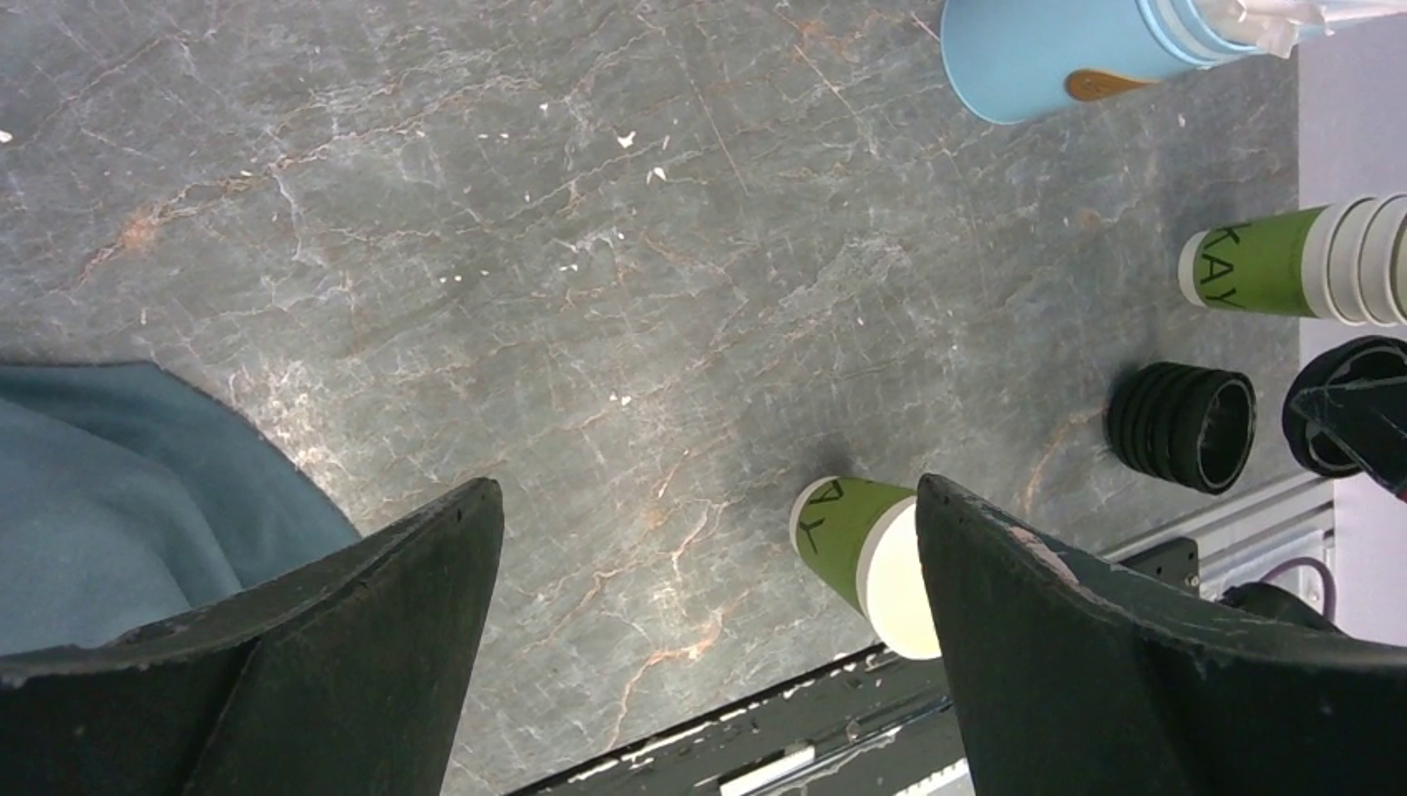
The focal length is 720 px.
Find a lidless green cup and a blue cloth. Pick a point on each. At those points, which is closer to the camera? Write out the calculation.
Lidless green cup: pixel (1253, 266), depth ~ 51.7 cm
Blue cloth: pixel (163, 513), depth ~ 26.6 cm
Comparison: 26.6 < 51.7
Closer: blue cloth
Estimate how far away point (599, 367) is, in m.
0.403
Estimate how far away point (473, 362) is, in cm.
37.7
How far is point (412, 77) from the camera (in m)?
0.350
